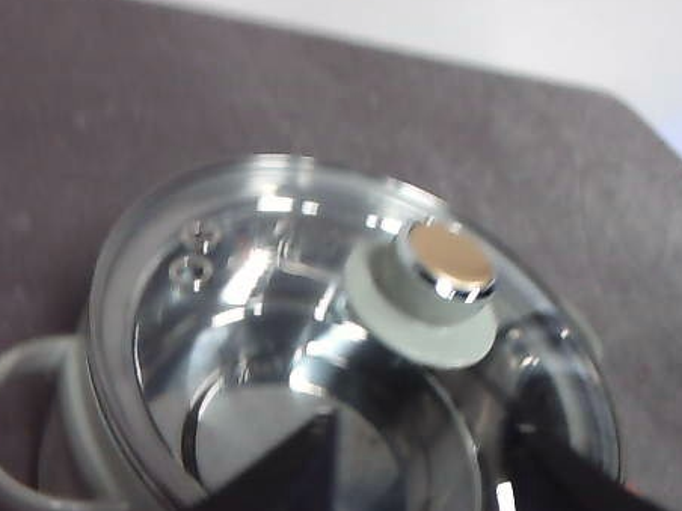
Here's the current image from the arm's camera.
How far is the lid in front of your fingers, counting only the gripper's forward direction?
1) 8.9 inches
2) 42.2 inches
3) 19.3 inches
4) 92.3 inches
1
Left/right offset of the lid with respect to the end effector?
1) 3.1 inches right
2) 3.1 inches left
2
